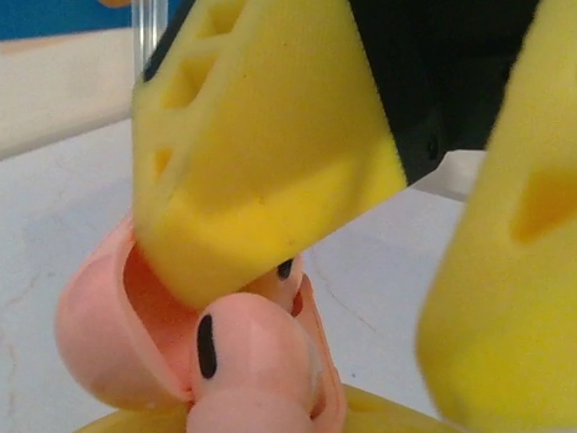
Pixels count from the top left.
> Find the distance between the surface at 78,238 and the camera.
448 mm or so.
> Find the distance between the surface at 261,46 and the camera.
68 mm or so.
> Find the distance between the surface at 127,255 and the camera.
60 mm or so.
